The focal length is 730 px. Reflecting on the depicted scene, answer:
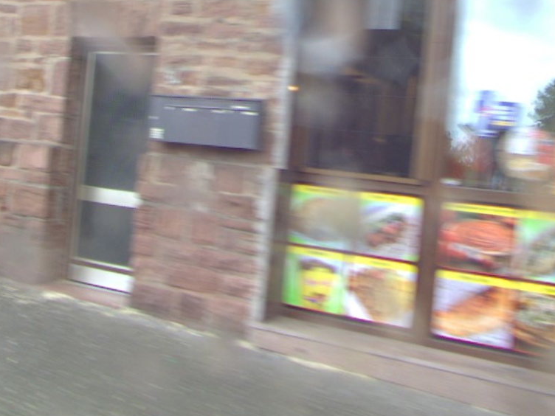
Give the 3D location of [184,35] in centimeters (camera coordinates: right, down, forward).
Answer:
(-72, -128, 555)

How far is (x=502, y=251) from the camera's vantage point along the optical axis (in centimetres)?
472

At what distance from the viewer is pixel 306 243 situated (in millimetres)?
5350

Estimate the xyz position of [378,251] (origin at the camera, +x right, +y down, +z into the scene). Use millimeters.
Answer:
(702, 285, 5103)

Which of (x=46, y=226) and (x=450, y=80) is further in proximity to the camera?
(x=46, y=226)

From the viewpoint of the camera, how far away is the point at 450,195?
4.85 m

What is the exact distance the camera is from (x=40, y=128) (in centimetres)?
629

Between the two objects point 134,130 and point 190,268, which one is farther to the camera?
point 134,130

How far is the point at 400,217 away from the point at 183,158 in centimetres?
173

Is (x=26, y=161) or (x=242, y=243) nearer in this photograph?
(x=242, y=243)

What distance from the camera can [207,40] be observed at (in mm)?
5464

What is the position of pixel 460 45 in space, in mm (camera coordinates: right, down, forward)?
(1224, -1053, 4857)

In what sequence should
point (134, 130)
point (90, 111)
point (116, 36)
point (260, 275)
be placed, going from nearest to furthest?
point (260, 275) → point (116, 36) → point (90, 111) → point (134, 130)

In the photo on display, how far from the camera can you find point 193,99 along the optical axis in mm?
5370

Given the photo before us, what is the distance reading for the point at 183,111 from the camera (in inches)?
212

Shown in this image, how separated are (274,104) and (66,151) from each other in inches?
82.7

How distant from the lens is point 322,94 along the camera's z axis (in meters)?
5.55

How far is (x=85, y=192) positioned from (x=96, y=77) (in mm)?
1050

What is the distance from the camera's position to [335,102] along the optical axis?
5636 mm

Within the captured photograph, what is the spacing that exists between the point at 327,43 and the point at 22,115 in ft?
9.46

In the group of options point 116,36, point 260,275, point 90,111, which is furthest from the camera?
point 90,111

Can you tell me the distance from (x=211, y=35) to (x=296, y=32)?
0.71 m

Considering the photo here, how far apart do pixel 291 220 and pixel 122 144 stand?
9.75 ft
